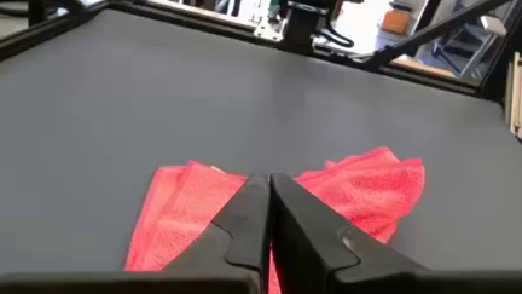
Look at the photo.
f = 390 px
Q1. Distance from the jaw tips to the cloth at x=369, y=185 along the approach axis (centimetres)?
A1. It's 18.1 centimetres.

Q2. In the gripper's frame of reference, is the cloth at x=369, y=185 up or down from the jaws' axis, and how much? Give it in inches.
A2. Move 3.8 inches down.

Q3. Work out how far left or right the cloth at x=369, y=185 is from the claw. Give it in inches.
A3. Roughly 3.9 inches to the right.

